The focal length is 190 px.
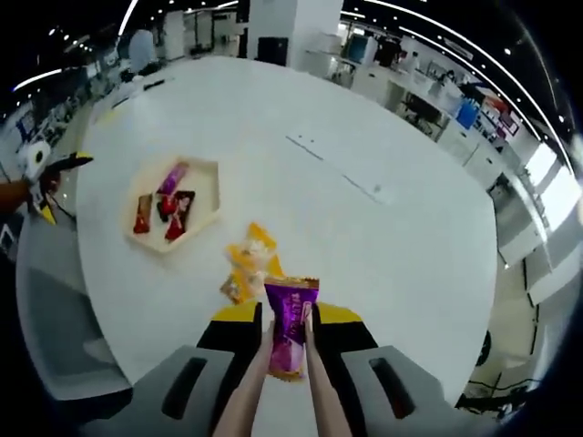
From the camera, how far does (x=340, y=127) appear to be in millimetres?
529

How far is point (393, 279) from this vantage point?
0.285 metres

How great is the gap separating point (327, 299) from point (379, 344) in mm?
114

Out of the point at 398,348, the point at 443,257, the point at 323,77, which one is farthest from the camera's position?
the point at 323,77

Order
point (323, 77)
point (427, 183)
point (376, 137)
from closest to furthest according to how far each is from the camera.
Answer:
point (427, 183), point (376, 137), point (323, 77)

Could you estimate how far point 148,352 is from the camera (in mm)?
176

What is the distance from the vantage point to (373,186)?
0.399 meters

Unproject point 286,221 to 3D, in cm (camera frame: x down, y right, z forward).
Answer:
(0.3, -0.4, 32.5)

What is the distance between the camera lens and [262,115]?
52.0 centimetres

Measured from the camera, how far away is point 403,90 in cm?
192.1

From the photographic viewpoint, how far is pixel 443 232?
35.5 centimetres

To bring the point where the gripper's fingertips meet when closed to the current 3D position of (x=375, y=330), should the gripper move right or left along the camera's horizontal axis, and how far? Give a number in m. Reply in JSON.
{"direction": "right", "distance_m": 0.120}

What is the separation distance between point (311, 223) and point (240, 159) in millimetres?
210

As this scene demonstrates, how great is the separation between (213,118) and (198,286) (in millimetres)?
479

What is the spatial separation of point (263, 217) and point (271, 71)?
98.2cm

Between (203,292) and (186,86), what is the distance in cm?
94.3

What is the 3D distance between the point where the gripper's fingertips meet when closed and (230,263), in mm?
176

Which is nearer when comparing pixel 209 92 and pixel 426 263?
pixel 426 263

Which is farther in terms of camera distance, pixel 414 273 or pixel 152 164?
pixel 152 164

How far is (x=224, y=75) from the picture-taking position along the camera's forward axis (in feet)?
2.551

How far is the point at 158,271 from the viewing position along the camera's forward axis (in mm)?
248

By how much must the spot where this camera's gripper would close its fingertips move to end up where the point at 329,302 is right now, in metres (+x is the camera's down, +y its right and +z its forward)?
(0.064, 0.047, 0.130)

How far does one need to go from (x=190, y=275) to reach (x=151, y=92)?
105.9cm

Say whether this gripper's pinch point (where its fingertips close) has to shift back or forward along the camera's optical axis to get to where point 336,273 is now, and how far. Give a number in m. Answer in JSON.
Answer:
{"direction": "forward", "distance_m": 0.156}

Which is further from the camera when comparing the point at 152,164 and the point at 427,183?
the point at 427,183

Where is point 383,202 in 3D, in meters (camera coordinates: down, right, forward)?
(-0.037, 0.201, 0.376)

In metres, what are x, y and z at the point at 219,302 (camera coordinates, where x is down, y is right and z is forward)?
(0.115, -0.097, 0.240)
